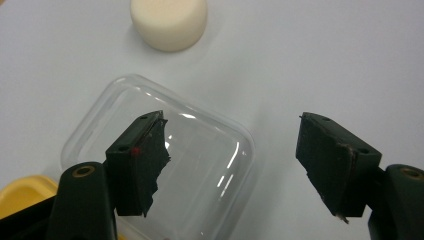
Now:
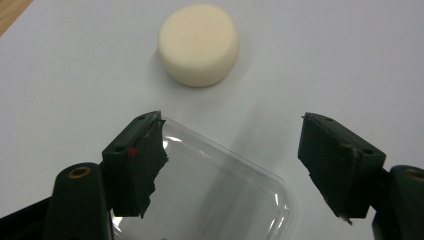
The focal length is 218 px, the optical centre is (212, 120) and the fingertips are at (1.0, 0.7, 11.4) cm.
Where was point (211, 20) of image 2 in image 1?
out of view
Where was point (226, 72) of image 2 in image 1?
[196, 37]
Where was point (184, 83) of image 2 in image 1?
[158, 48]
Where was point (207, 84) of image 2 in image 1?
[179, 48]
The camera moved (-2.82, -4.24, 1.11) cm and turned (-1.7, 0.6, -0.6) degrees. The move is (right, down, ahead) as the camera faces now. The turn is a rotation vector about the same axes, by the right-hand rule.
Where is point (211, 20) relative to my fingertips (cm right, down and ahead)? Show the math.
Match in image 1: out of view, so can't triangulate
Depth by eye ≈ 17.0 cm
Right of the camera = (x - centre x) · depth / focal length = (211 - 212) · 17.0 / 218 = -0.1 cm
Down from the camera = (y - centre y) · depth / focal length = (20 - 120) · 17.0 / 218 = -7.8 cm
From the fingertips = (right, down, depth) - fingertips = (-0.1, -7.8, 17.0) - (1.0, 0.7, 11.4) = (-1.1, -8.5, 5.6) cm
Between the fingers? no
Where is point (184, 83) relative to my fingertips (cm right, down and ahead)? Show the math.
Match in image 1: (158, 48)
Lens distortion: small
Corrected for the turn = (158, 48) rotated by (1.7, -0.6, 0.6) degrees = (156, 40)
Parallax in y = 40 - 83 = -43 px
Pixels from centre = 40 - 120 = -80 px
Depth = (focal length · move down - pixels from centre · move ahead) / parallax = (218 · (-4.24) - (-80) · 1.11) / (-43) = (-924.32 - (-88.8)) / (-43) = -835.52 / (-43) = 19.4 cm
Right of the camera = (x - centre x) · depth / focal length = (184 - 212) · 19.4 / 218 = -2.5 cm
Down from the camera = (y - centre y) · depth / focal length = (83 - 120) · 19.4 / 218 = -3.3 cm
From the fingertips = (right, down, depth) - fingertips = (-2.5, -3.3, 19.4) - (1.0, 0.7, 11.4) = (-3.5, -4.0, 8.0) cm
Between the fingers? no
